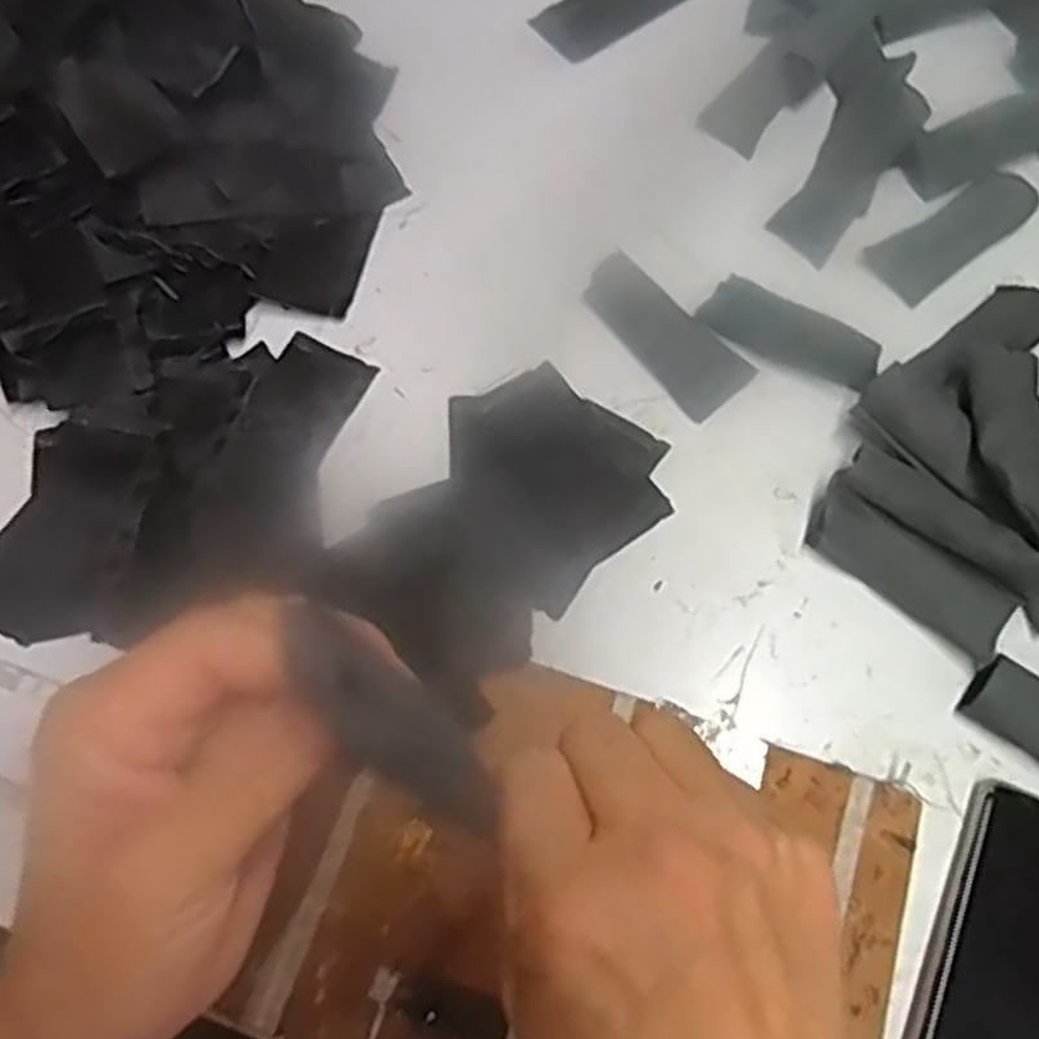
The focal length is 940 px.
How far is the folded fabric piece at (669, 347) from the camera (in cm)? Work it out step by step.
Endpoints: (596, 268), (728, 400)
Actual size: about 10.5 cm
Size in pixels = sqrt((728 - 596)^2 + (400 - 268)^2) = 187 px
Depth = focal length * actual size / size in pixels = 940 * 10.5 / 187 = 52.8 cm
